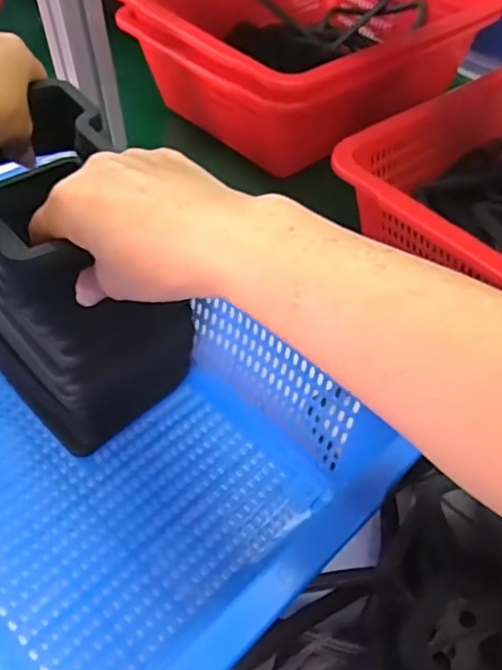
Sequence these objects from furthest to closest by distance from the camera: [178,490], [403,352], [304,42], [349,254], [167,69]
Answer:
[304,42] → [167,69] → [178,490] → [349,254] → [403,352]

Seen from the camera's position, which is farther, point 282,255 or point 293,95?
point 293,95

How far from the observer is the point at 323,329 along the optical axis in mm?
217

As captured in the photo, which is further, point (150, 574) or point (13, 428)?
point (13, 428)

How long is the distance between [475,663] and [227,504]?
0.21 m

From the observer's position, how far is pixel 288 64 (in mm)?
796

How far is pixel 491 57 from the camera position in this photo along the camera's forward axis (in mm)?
818

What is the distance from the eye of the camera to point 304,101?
0.59 meters

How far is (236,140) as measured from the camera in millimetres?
715

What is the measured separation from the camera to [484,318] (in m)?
0.19

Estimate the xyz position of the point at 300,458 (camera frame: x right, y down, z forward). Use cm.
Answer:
(3.6, 9.1, 43.4)

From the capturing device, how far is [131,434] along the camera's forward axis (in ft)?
1.52

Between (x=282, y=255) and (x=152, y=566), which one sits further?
(x=152, y=566)

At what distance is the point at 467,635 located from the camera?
259 millimetres

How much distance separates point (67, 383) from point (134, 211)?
0.538 feet

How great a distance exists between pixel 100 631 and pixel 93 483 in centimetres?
10.3

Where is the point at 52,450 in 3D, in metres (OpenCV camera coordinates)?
(-0.149, 0.087, 0.453)

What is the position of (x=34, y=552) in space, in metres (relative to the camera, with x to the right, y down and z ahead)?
(-0.144, 0.145, 0.399)

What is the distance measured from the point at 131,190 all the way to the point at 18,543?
0.872 ft

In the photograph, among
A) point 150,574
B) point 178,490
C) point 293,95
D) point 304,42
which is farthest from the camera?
point 304,42

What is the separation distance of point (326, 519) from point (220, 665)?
84 millimetres

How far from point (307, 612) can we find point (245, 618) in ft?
0.34

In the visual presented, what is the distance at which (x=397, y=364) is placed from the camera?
0.20m
